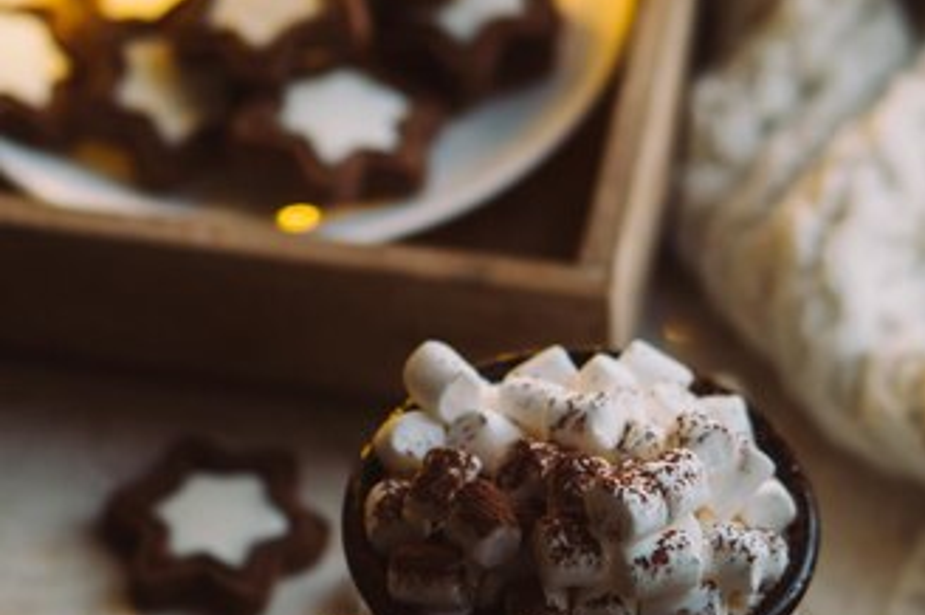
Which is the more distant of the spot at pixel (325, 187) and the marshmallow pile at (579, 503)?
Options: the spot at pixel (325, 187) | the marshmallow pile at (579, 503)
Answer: the spot at pixel (325, 187)
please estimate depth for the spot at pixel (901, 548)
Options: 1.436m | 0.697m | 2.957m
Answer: 0.697m
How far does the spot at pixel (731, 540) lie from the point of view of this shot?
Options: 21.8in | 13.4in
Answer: 21.8in
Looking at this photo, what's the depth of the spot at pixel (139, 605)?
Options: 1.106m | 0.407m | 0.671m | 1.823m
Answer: 0.671m
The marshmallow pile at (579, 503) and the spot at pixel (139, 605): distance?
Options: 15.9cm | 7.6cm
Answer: 15.9cm
